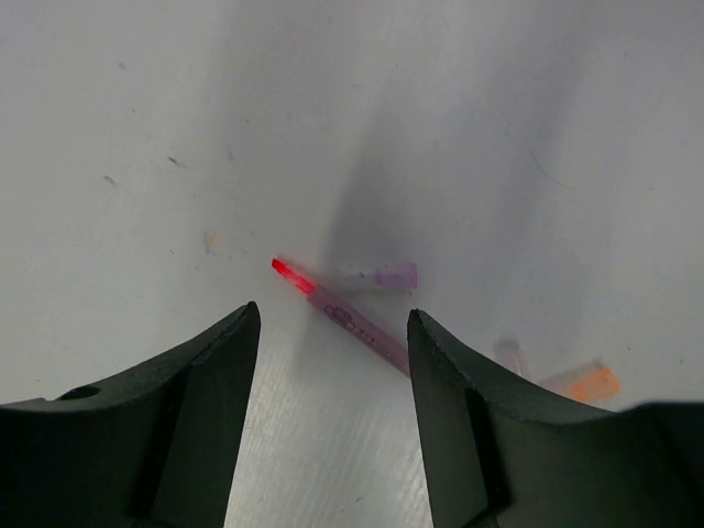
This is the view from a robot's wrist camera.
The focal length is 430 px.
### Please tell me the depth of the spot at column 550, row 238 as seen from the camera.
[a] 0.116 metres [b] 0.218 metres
[b] 0.218 metres

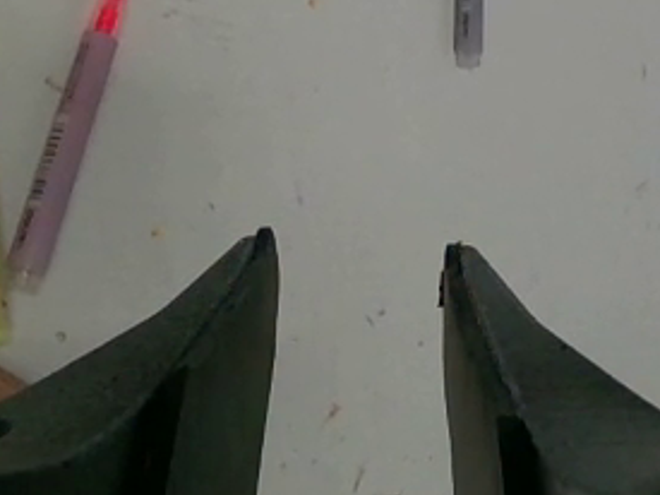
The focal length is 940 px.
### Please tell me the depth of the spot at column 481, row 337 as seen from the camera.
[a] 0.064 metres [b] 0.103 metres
[b] 0.103 metres

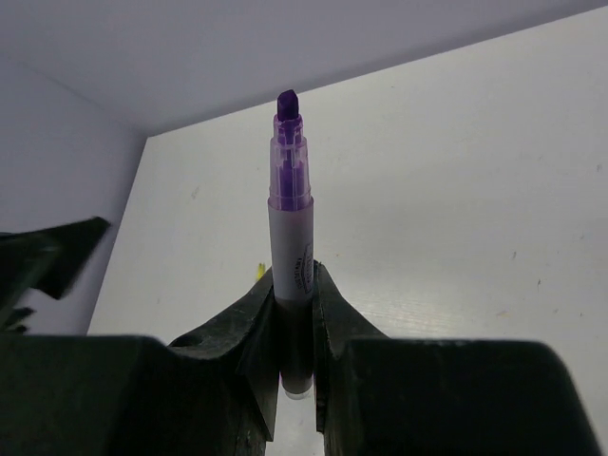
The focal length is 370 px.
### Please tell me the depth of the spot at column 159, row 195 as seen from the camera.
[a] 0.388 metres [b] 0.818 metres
[b] 0.818 metres

